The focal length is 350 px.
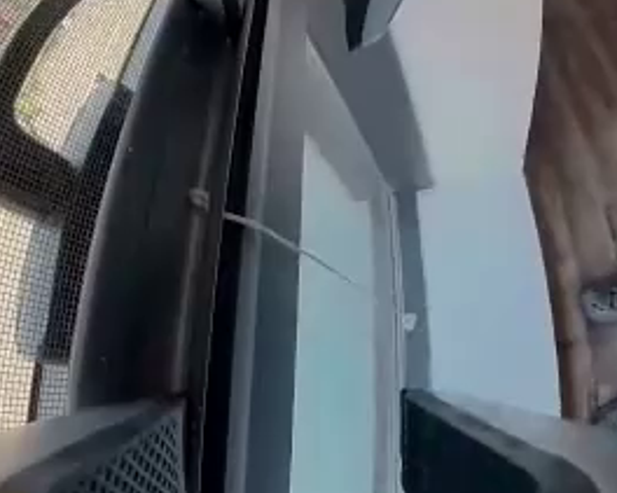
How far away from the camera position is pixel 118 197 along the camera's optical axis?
9.1 centimetres

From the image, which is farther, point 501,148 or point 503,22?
point 501,148

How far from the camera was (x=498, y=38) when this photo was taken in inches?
19.46

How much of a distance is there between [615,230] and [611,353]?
0.318 metres

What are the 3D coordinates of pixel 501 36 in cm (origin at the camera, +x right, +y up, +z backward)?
(32.3, 34.3, -49.1)

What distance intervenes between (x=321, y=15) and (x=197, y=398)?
0.545m

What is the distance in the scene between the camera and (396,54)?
0.542 m

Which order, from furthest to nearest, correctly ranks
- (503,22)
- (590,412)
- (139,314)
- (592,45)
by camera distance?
(592,45) > (590,412) > (503,22) > (139,314)

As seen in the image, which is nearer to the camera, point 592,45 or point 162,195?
point 162,195

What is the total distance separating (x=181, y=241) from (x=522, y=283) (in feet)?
2.930

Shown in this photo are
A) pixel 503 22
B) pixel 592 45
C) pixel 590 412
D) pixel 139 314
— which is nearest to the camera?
pixel 139 314

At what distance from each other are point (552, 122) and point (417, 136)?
1.763ft

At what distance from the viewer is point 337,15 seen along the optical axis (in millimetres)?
469

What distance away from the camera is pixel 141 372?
86 millimetres

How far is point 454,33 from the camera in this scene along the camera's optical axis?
1.630ft

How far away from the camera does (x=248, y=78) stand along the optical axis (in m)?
0.118

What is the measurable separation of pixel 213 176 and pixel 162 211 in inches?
0.79

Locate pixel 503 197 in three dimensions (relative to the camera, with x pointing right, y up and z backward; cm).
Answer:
(51.4, 12.5, -86.3)

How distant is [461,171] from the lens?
0.860m

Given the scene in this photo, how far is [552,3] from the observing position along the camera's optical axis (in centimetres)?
100.3

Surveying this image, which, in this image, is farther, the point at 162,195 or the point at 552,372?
the point at 552,372

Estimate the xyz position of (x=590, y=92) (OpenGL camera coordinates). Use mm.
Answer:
(882, 467, -884)

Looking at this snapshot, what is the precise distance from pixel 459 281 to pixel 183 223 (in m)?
0.868
